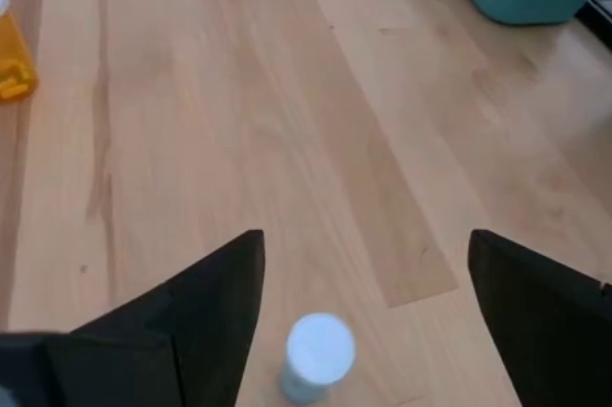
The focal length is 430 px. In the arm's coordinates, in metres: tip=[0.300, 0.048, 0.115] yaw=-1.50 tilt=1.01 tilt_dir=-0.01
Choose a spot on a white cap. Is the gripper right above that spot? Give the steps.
White cap: at (319, 353)
Going straight down, the gripper lands at: (328, 329)
Offset right in the picture ≈ -0.003 m
Offset up in the picture ≈ -0.010 m
Picture right, in the arm's axes = (cos(yaw), sin(yaw)) = (cos(-1.50), sin(-1.50)) = (0.071, -0.997)
Picture up, in the arm's axes = (-sin(yaw), cos(yaw)) = (0.997, 0.071)
Move = offset right × picture right + offset up × picture up = -0.003 × (0.071, -0.997) + (-0.010) × (0.997, 0.071) = (-0.010, 0.002) m
Goal = tip + move = (0.300, 0.048) + (-0.010, 0.002) = (0.290, 0.050) m
Length of the move = √((-0.010)² + 0.002²) = 0.010 m
Lined up (within 0.02 m)? 0.010 < 0.02, so yes
